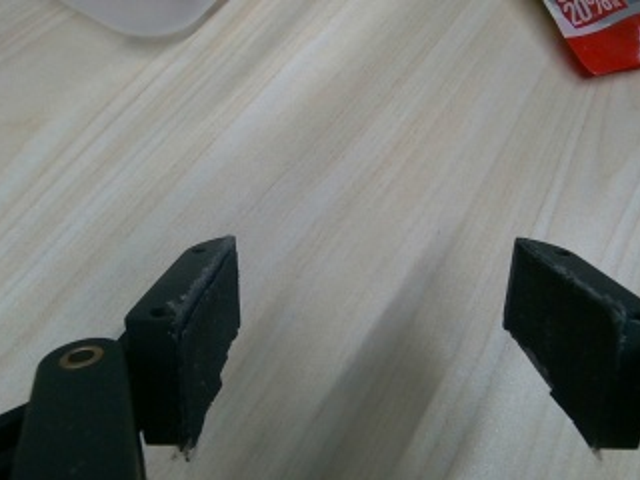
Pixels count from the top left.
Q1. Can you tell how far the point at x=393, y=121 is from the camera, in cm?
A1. The point at x=393, y=121 sits about 15.5 cm away.

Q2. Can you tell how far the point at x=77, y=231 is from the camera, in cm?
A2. The point at x=77, y=231 sits about 13.1 cm away.

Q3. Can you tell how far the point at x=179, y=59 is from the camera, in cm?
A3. The point at x=179, y=59 sits about 15.8 cm away.

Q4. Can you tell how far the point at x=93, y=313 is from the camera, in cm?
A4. The point at x=93, y=313 sits about 12.3 cm away.

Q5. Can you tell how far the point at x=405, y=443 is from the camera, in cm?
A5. The point at x=405, y=443 sits about 11.6 cm away.

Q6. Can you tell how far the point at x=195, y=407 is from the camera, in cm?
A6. The point at x=195, y=407 sits about 7.2 cm away.

